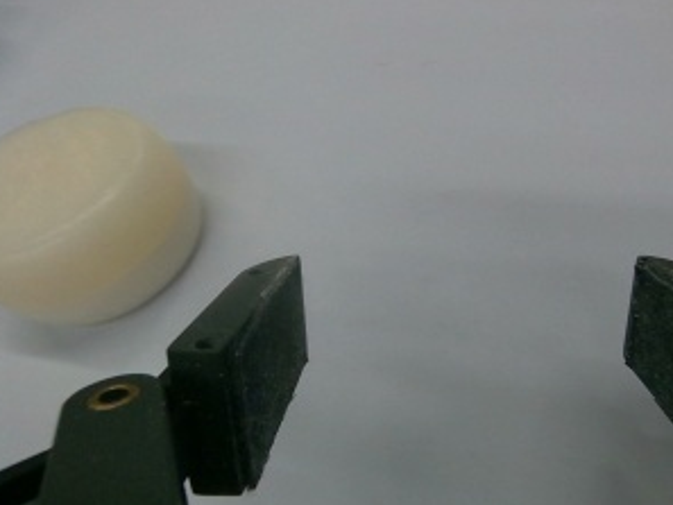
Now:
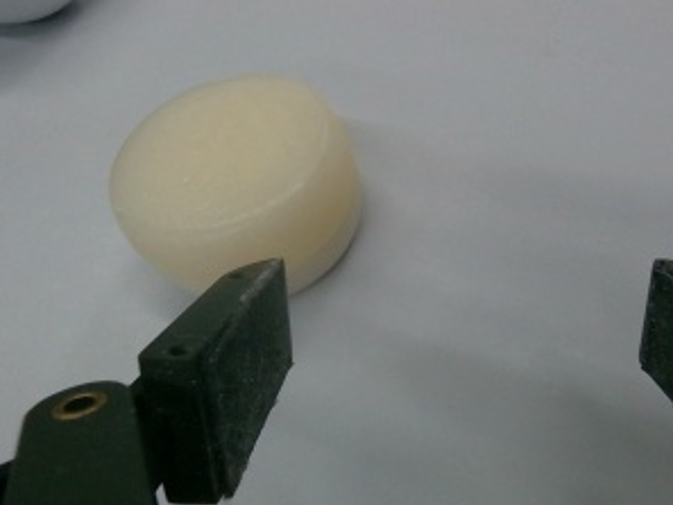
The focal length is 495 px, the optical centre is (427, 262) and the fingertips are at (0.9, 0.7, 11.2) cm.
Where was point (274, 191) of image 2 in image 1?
[85, 208]
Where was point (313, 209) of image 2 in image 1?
[129, 221]
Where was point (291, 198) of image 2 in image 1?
[102, 212]
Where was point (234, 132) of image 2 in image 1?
[52, 160]
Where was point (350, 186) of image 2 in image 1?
[178, 200]
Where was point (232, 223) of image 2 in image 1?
[43, 241]
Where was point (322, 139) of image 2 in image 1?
[137, 156]
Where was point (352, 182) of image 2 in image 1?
[183, 197]
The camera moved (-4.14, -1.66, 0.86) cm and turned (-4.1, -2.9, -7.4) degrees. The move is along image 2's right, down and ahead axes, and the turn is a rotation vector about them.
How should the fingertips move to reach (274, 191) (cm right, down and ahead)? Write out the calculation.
Same point in image 1: (85, 208)
Lens distortion: small
Corrected for the turn = (85, 208) rotated by (4.1, 2.9, 7.4) degrees = (128, 133)
Disparity in x = 128 - 274 = -146 px
Pixels from centre = 128 - 427 = -299 px
Depth = (focal length × move right - pixels from centre × move ahead) / disparity = (495 × (-4.14) - (-299) × 0.86) / (-146) = (-2049.3 - (-257.14)) / (-146) = -1792.16 / (-146) = 12.3 cm
Right of the camera = (x - centre x) × depth / focal length = (274 - 427) × 12.3 / 495 = -3.8 cm
Down from the camera = (y - centre y) × depth / focal length = (191 - 262) × 12.3 / 495 = -1.8 cm
From the fingertips = (right, down, depth) - fingertips = (-3.8, -1.8, 12.3) - (0.9, 0.7, 11.2) = (-4.7, -2.5, 1.1) cm
Would closing now pinch that exact spot? no
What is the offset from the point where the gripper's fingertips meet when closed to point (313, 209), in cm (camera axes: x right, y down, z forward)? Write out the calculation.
Same point in image 1: (129, 221)
Lens distortion: small
Corrected for the turn = (129, 221) rotated by (4.1, 2.9, 7.4) degrees = (169, 151)
Disparity in x = 169 - 313 = -144 px
Pixels from centre = 169 - 427 = -258 px
Depth = (focal length × move right - pixels from centre × move ahead) / disparity = (495 × (-4.14) - (-258) × 0.86) / (-144) = (-2049.3 - (-221.88)) / (-144) = -1827.42 / (-144) = 12.7 cm
Right of the camera = (x - centre x) × depth / focal length = (313 - 427) × 12.7 / 495 = -2.9 cm
Down from the camera = (y - centre y) × depth / focal length = (209 - 262) × 12.7 / 495 = -1.4 cm
From the fingertips = (right, down, depth) - fingertips = (-2.9, -1.4, 12.7) - (0.9, 0.7, 11.2) = (-3.8, -2.1, 1.5) cm
Would closing now pinch that exact spot? no
